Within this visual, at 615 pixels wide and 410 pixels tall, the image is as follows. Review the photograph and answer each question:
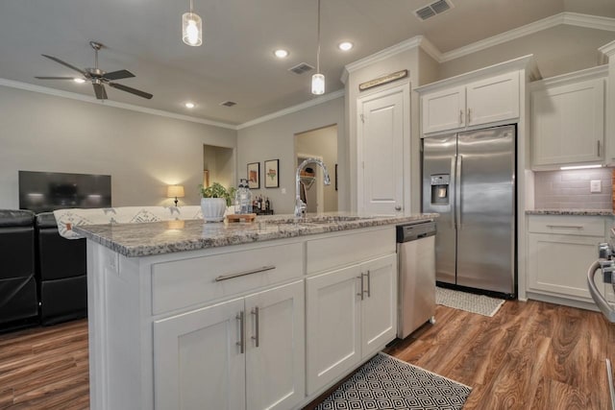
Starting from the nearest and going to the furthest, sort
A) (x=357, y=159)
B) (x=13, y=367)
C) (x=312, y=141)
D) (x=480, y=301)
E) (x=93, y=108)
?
(x=13, y=367)
(x=480, y=301)
(x=357, y=159)
(x=93, y=108)
(x=312, y=141)

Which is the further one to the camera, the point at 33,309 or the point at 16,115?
the point at 16,115

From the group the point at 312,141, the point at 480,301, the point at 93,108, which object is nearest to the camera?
the point at 480,301

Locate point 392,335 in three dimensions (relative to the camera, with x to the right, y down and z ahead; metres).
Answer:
(0.55, 0.84, 1.91)

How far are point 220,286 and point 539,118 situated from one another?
3544 mm

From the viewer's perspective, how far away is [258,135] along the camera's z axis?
6746mm

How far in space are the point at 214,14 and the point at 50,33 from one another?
193 centimetres

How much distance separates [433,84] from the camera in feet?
10.9

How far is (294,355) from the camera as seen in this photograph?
1.27 metres

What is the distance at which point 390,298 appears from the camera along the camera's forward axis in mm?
1881

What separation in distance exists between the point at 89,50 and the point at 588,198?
5.90m

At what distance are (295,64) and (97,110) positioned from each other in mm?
3801

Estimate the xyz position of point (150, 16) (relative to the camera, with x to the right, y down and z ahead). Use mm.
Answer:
(-1594, -1910, 3010)

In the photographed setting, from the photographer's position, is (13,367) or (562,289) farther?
(562,289)

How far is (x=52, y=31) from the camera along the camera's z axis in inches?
128

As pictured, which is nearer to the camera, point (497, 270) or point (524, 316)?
point (524, 316)

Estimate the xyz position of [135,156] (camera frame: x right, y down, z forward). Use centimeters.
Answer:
(-333, -93, 573)

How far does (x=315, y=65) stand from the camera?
4.18 meters

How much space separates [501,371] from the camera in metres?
1.74

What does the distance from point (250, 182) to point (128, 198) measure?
2.44 metres

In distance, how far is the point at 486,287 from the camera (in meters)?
3.06

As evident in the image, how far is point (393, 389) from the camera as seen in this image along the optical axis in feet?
5.18

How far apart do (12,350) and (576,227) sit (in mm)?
4523
